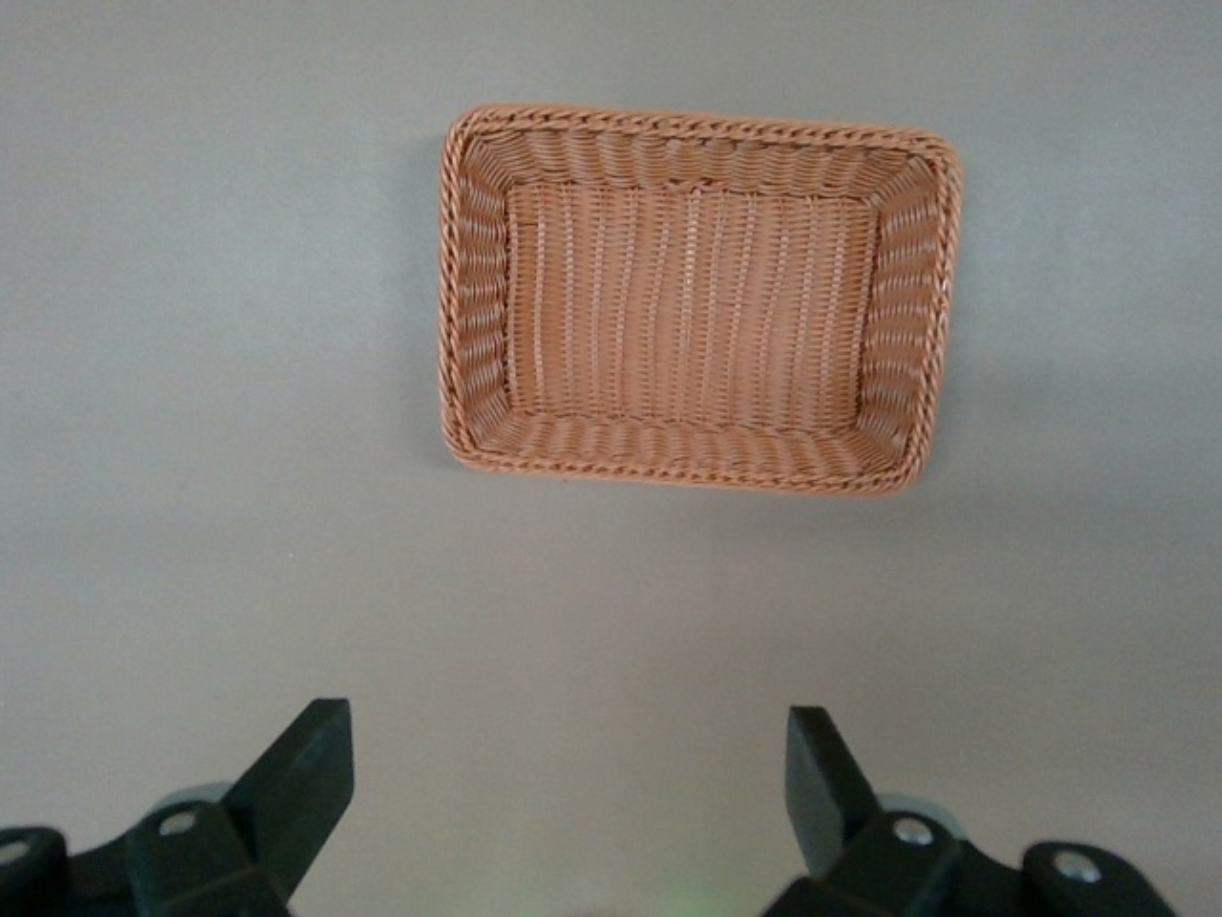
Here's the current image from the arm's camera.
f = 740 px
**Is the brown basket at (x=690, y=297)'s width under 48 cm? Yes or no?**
yes

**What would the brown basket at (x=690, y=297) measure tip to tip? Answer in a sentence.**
Lengthwise, the brown basket at (x=690, y=297) comes in at around 34.3 cm.

